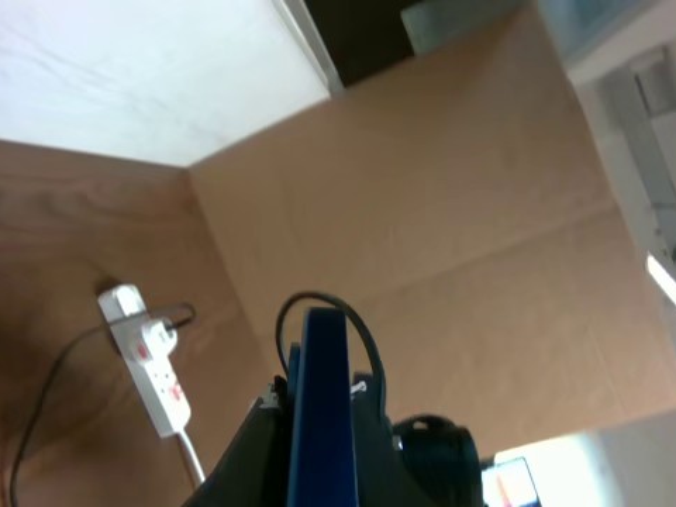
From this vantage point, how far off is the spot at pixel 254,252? 39.1 in
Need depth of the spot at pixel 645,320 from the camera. 35.1 in
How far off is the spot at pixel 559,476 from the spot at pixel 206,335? 122.3 in
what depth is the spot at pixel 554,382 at 36.4 in
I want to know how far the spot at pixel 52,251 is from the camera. 21.0 in
